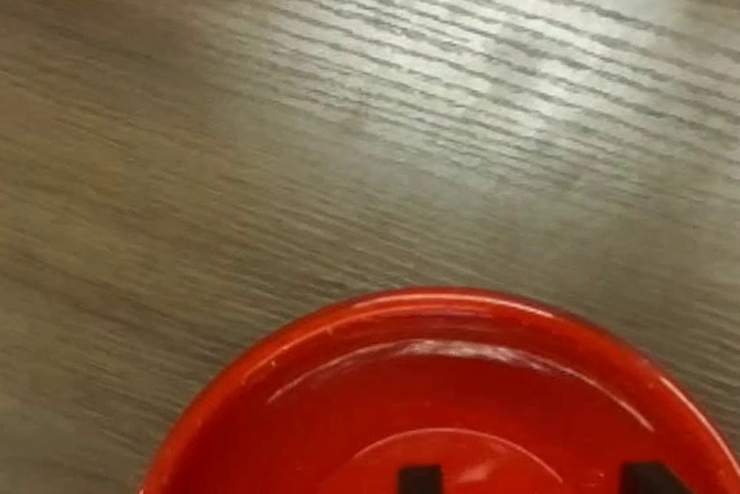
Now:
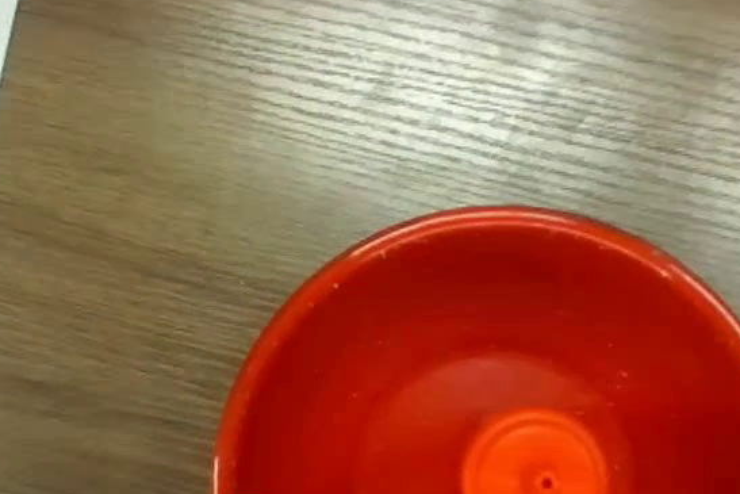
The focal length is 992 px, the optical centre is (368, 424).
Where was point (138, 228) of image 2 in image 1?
[73, 255]
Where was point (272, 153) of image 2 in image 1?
[227, 184]
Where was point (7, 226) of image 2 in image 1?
out of view
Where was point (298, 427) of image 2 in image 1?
out of view
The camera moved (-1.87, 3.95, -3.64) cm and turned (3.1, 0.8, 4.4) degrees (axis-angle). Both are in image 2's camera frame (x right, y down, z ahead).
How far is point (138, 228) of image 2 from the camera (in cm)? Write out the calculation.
Match in image 1: (73, 255)
Lens distortion: small
Corrected for the turn = (73, 255) rotated by (-3.1, -0.8, -4.4) degrees = (50, 333)
Disparity in y = 333 - 228 = 105 px
Pixels from centre = 333 - 424 = -91 px
Depth = (focal length * move down - pixels from centre * move ahead) / disparity = (992 * 3.95 - (-91) * (-3.64)) / 105 = (3918.4 - 331.24) / 105 = 3587.16 / 105 = 34.2 cm
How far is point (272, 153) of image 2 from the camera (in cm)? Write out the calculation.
Match in image 1: (227, 184)
Lens distortion: small
Corrected for the turn = (227, 184) rotated by (-3.1, -0.8, -4.4) degrees = (199, 252)
Disparity in y = 252 - 153 = 99 px
Pixels from centre = 252 - 424 = -172 px
Depth = (focal length * move down - pixels from centre * move ahead) / disparity = (992 * 3.95 - (-172) * (-3.64)) / 99 = (3918.4 - 626.08) / 99 = 3292.32 / 99 = 33.3 cm
